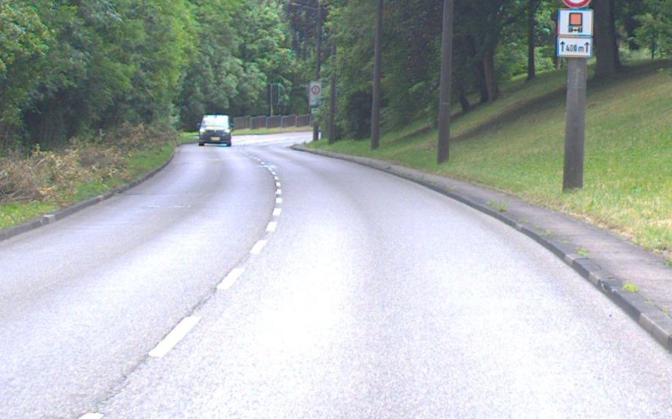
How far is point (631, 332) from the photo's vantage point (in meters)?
18.4

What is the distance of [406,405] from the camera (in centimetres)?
1375

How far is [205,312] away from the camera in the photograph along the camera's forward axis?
20013 millimetres

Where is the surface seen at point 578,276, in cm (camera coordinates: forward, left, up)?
(2441, -229, -63)

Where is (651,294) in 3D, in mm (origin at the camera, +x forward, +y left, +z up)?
(21191, -2587, -689)

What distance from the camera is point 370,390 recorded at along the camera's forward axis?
573 inches

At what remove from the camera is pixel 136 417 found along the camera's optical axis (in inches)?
520

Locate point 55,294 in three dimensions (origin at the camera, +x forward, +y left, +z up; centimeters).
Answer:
(2211, 237, -72)

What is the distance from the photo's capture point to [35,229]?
34.1 m

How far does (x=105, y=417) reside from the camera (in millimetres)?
13248

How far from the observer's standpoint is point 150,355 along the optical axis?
16.5m

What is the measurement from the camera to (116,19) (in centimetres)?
7231
